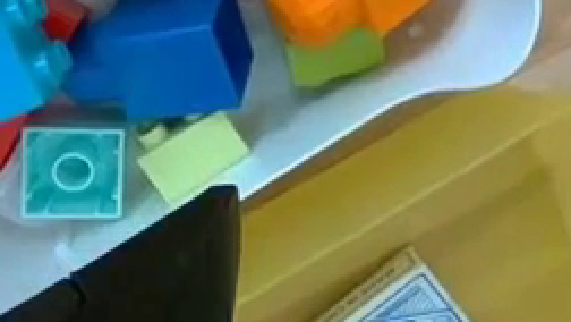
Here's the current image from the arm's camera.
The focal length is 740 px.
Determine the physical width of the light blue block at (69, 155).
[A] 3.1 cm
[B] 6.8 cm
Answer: [A]
